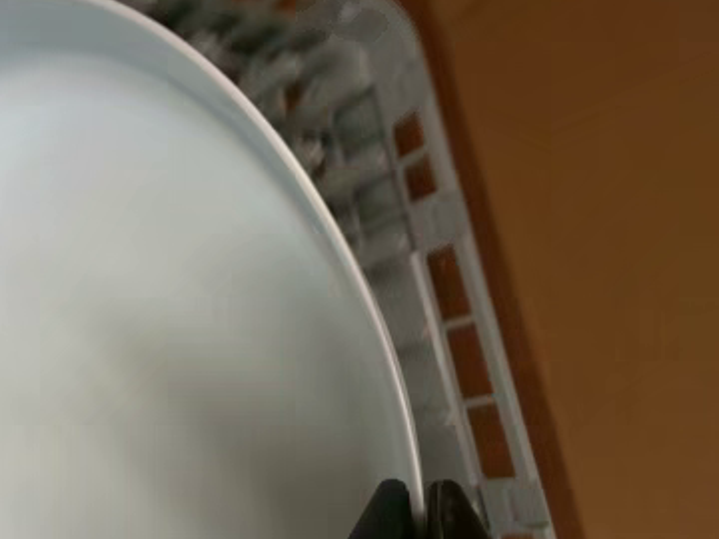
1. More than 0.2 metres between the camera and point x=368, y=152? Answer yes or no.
Yes
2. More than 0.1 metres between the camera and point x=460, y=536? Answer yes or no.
No
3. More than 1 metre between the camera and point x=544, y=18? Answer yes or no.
No
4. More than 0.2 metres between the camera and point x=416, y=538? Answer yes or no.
No
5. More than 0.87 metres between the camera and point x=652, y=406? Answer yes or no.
No
